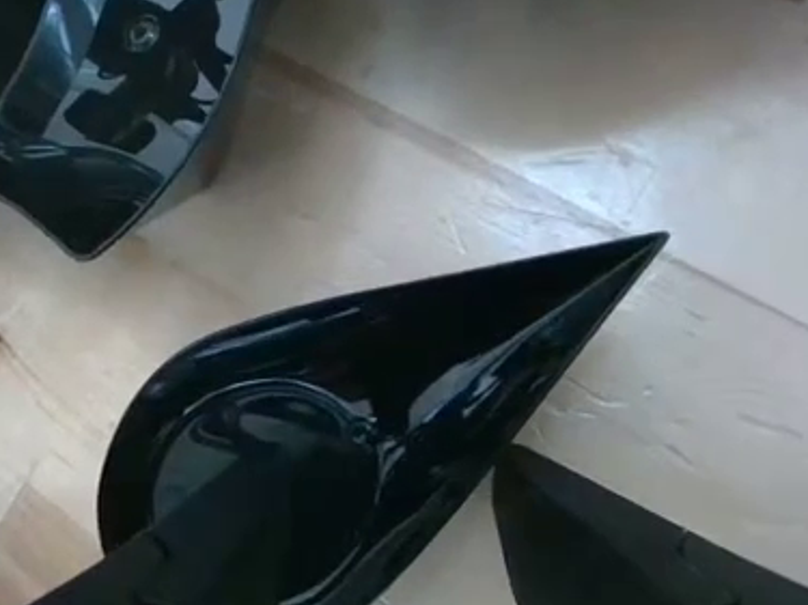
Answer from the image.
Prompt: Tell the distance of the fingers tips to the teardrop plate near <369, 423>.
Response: The distance from the fingertips to the teardrop plate near <369, 423> is 1.3cm.

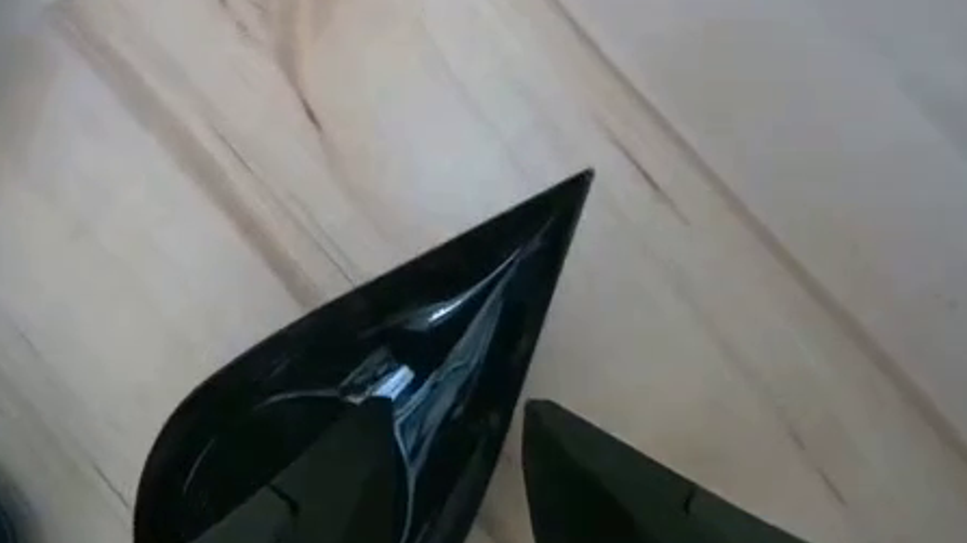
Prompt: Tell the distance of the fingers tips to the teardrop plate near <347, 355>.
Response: The distance from the fingertips to the teardrop plate near <347, 355> is 2.2cm.

